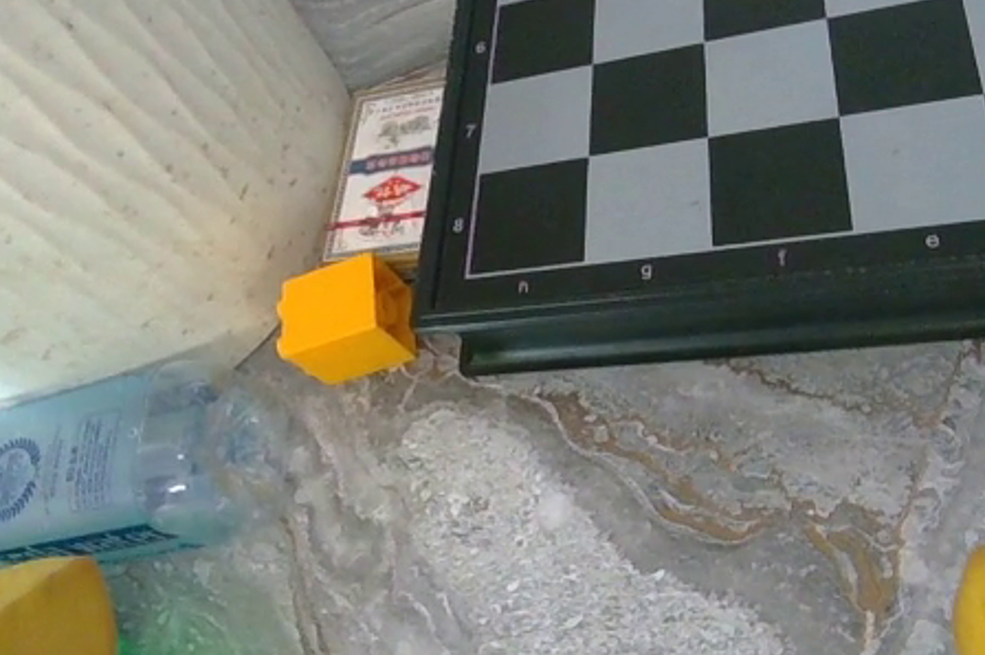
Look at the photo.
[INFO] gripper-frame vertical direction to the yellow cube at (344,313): down
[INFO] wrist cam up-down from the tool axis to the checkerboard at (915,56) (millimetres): up: 21
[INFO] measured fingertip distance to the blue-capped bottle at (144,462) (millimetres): 219
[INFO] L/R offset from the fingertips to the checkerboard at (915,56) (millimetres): right: 117
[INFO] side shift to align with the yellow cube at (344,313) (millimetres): left: 65
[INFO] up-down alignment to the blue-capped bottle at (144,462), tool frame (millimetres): down: 100
